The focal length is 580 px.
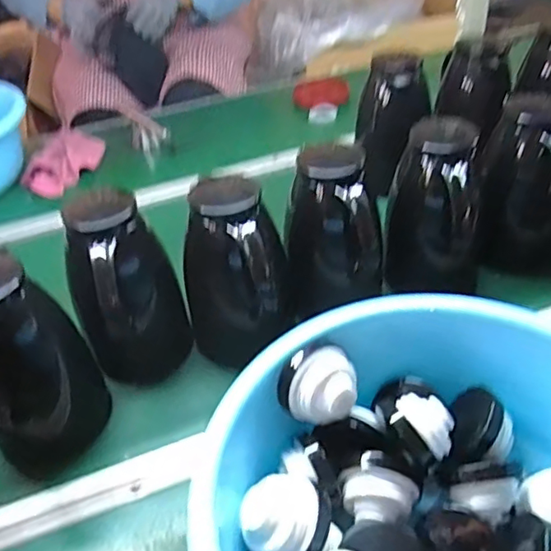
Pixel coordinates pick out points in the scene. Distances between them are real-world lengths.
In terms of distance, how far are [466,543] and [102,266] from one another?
0.42 meters

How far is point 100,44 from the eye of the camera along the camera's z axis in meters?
1.26

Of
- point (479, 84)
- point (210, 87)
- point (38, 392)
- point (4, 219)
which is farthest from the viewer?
point (210, 87)

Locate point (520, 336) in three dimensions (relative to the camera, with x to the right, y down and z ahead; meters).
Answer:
(0.226, 0.056, 0.531)

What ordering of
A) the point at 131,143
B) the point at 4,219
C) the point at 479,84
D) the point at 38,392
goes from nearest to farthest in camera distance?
the point at 38,392
the point at 479,84
the point at 4,219
the point at 131,143

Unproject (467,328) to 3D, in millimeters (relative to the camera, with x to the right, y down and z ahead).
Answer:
(185, 51, 556)

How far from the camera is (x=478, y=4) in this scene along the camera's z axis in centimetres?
99.8

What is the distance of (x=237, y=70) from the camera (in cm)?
137.2

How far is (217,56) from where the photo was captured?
4.391 feet

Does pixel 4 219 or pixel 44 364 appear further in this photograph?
pixel 4 219

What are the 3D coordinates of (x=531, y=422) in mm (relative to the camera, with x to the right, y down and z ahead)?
(244, 140, 548)

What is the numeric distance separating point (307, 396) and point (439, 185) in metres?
0.32

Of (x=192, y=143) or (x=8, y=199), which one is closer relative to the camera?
(x=8, y=199)

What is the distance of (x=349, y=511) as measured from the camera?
19.77 inches

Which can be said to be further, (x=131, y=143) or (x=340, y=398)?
(x=131, y=143)

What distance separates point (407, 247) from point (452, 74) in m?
0.35

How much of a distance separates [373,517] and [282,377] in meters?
0.14

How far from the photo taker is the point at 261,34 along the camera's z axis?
1.43m

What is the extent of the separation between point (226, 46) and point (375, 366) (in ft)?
3.47

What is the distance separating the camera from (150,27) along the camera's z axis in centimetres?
124.8

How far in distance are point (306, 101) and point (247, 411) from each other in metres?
0.87

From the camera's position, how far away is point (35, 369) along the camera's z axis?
0.60 meters

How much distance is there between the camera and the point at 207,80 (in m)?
1.32
